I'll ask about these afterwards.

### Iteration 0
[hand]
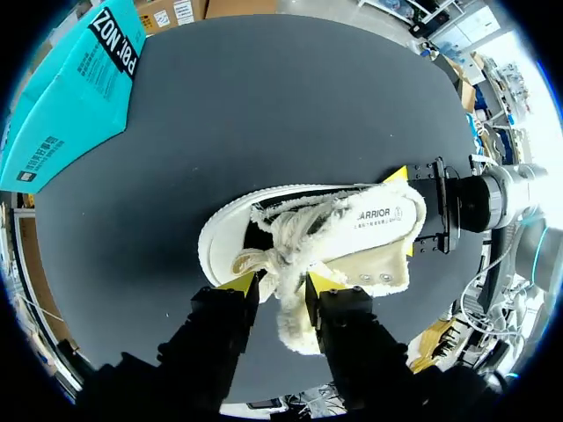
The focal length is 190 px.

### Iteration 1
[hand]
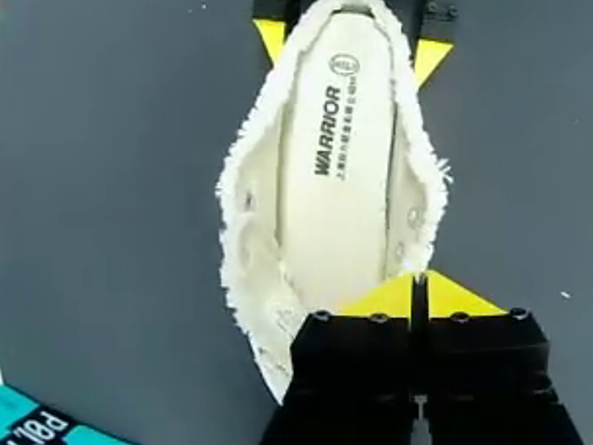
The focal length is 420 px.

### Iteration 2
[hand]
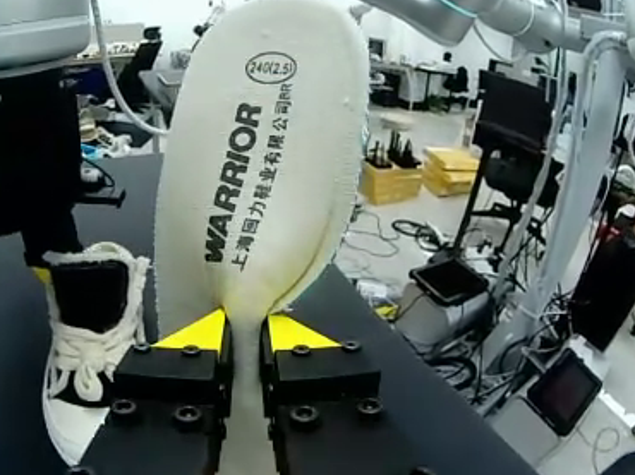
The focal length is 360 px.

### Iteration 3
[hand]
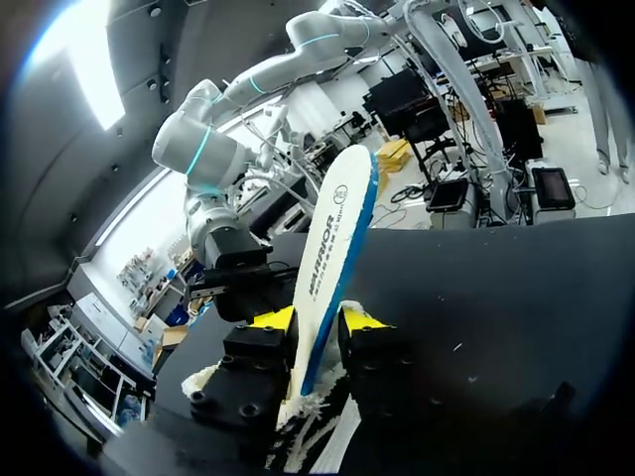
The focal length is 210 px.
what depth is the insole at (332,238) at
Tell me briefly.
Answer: Around 0.096 m.
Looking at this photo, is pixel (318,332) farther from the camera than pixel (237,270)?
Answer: nope
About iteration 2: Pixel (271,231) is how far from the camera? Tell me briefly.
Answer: Around 0.109 m.
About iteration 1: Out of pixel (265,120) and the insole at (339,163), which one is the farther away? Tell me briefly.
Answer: the insole at (339,163)
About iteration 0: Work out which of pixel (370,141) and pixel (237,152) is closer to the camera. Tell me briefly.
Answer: Pixel (237,152), it seems.
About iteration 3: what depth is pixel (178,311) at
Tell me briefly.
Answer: Roughly 3.058 m.
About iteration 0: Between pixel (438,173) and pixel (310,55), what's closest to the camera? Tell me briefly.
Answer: Pixel (438,173) is the nearer one.
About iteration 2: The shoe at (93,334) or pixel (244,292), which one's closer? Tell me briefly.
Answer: Pixel (244,292) is closest.
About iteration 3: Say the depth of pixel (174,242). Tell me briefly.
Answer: Estimated at 3.749 m.
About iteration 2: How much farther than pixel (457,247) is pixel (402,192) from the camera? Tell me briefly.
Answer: I'd say 0.663 m.
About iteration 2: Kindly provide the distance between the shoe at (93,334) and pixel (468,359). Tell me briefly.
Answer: Around 1.198 m.
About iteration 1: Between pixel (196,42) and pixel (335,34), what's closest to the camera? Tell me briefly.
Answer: Should be pixel (335,34).
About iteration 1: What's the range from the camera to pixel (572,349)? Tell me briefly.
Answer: Its depth is about 0.244 m.
